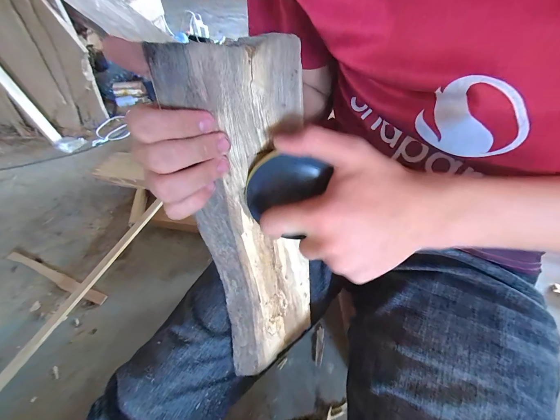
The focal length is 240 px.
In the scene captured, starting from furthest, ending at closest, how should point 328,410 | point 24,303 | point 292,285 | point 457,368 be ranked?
1. point 24,303
2. point 328,410
3. point 292,285
4. point 457,368

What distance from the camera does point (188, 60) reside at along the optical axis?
15.1 cm

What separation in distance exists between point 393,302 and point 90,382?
21.73 inches

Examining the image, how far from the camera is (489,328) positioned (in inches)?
8.68

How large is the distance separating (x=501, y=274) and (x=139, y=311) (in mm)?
613

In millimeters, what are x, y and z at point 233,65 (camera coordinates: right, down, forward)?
(-32, -100, 167)

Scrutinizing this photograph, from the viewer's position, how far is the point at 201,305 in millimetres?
312

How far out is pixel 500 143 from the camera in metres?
0.161

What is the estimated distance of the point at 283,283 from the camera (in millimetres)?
276

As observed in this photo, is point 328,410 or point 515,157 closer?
point 515,157

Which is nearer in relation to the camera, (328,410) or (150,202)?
(328,410)

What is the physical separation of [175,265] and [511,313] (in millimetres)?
582

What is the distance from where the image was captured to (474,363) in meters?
0.209

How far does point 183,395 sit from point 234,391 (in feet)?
0.202

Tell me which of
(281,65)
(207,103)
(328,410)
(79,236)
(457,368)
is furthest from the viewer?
(79,236)

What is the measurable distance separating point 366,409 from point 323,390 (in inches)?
8.39

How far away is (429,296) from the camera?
9.70 inches

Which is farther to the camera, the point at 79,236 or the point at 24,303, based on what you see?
the point at 79,236

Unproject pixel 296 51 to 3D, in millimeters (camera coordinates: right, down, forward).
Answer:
(13, -127, 193)

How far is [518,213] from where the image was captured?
16.6cm

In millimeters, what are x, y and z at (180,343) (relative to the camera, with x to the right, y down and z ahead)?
(-121, 162, 294)

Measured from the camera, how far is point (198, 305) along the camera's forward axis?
312 millimetres

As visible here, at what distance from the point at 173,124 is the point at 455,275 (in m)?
0.290
